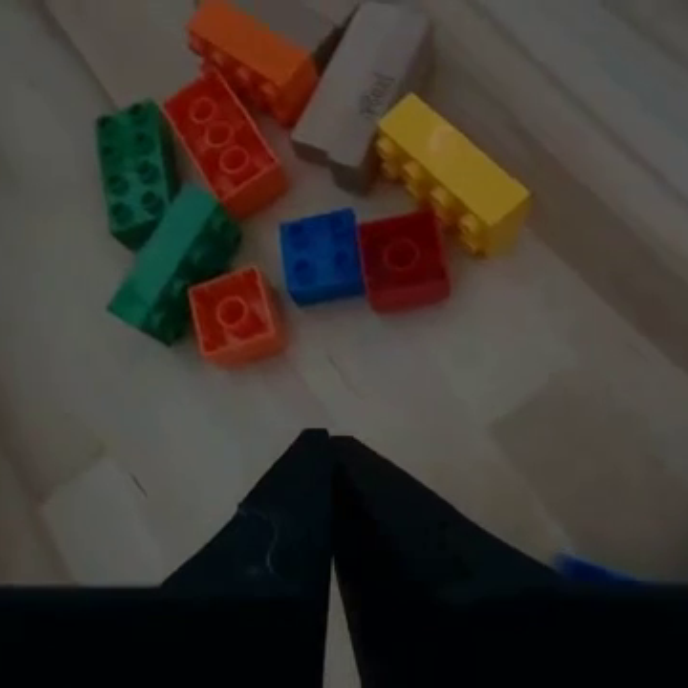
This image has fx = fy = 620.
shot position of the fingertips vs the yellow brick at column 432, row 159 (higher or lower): lower
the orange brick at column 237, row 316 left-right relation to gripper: left
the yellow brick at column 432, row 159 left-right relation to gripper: right
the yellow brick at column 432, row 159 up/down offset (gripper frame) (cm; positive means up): 4.0
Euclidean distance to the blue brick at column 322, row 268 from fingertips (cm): 15.3
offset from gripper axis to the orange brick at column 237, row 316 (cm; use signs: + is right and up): -2.7, -2.4
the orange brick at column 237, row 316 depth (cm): 26.2
